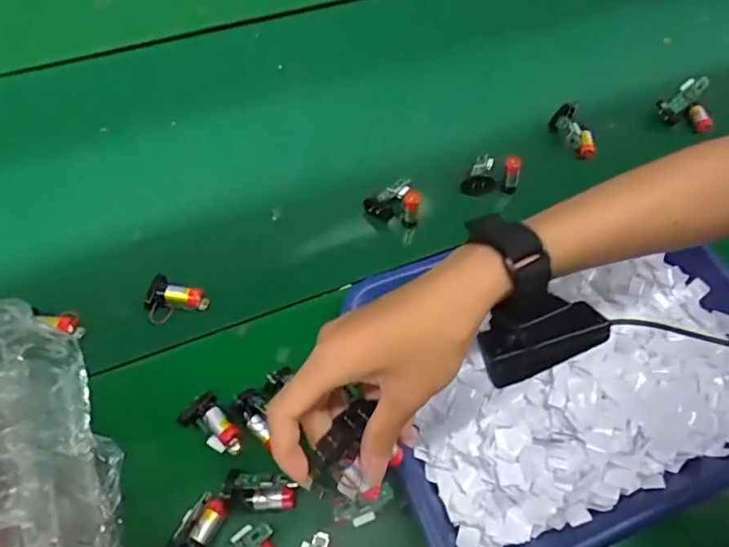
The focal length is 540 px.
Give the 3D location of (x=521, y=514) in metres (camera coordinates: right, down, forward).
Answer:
(0.112, 0.170, 0.379)

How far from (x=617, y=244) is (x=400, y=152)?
948 mm

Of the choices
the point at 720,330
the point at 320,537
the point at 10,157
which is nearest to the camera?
the point at 320,537

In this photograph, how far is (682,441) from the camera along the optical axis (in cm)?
40.5

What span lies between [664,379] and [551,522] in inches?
5.80

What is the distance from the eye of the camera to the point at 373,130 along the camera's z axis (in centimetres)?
115.6

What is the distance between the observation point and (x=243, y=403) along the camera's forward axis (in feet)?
1.385

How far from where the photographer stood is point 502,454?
1.317 feet

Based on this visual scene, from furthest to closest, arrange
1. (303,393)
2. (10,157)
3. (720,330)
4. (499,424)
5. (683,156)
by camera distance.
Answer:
1. (10,157)
2. (720,330)
3. (499,424)
4. (683,156)
5. (303,393)

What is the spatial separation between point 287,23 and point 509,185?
456mm

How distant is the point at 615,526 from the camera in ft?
1.198

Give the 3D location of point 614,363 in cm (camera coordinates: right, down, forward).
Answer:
(20.3, 7.3, 43.1)

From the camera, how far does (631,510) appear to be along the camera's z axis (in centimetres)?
37.3

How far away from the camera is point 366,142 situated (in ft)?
3.841

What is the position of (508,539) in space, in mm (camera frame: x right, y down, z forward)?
(101, 185, 373)

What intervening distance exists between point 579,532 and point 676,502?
73 mm

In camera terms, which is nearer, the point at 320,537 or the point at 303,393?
the point at 303,393

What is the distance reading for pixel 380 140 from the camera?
1190mm

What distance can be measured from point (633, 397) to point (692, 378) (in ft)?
0.176

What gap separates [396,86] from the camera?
1078mm

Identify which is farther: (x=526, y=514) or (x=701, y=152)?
(x=526, y=514)

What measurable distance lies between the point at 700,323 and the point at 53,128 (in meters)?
0.708

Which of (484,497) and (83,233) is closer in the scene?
(484,497)
